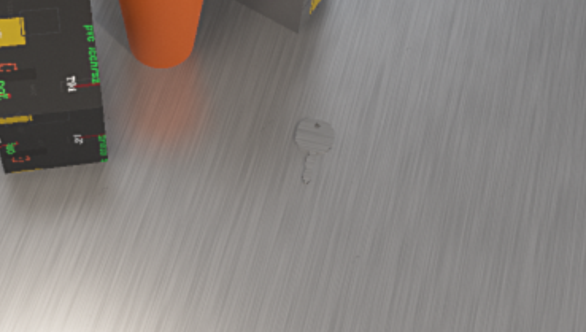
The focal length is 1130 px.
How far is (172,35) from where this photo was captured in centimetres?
79.1

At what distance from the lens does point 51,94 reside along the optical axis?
2.392 feet

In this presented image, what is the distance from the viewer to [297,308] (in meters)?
0.757

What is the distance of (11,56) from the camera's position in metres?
0.740

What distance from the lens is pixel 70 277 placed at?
2.469ft

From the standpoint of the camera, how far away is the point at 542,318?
76.9cm
